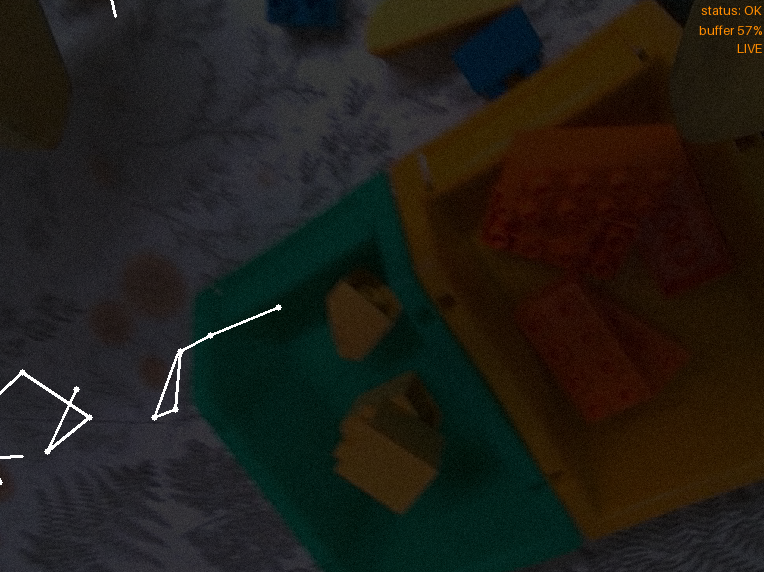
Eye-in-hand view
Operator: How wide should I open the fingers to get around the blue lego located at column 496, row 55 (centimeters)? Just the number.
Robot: 3.1
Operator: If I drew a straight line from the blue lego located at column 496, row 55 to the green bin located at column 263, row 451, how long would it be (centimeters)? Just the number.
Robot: 20.0
